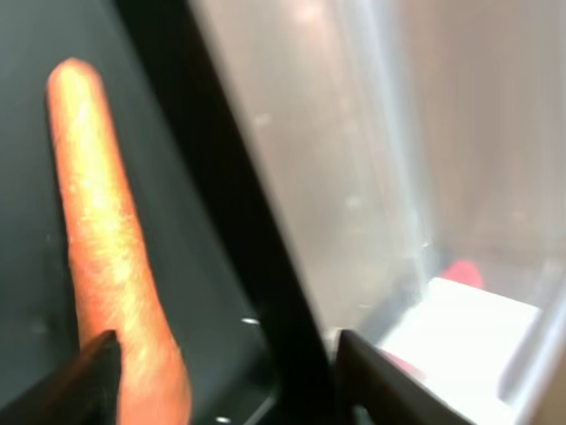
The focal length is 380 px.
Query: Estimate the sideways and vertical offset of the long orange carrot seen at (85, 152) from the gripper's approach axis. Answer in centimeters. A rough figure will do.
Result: Left: 5 cm, up: 3 cm.
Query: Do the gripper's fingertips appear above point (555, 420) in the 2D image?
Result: Yes.
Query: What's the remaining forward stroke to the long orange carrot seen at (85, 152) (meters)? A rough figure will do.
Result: 0.06 m.
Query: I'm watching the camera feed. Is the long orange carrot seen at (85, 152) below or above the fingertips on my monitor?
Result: Above.
